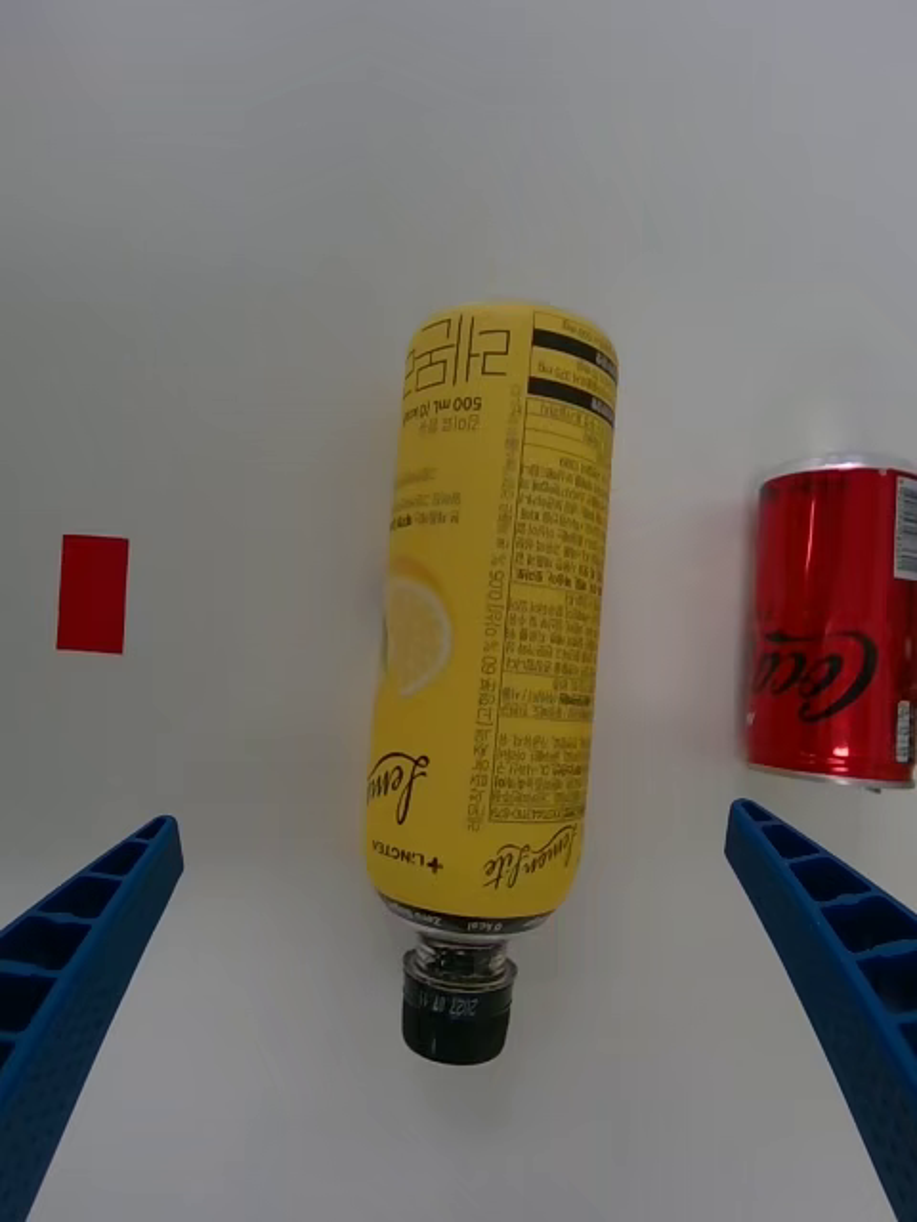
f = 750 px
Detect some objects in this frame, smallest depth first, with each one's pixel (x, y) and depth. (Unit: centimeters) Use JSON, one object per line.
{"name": "yellow bottle", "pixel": [478, 776], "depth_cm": 18.7}
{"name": "red rectangle", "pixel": [94, 569], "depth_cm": 22.9}
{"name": "red soda can", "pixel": [833, 674], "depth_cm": 23.0}

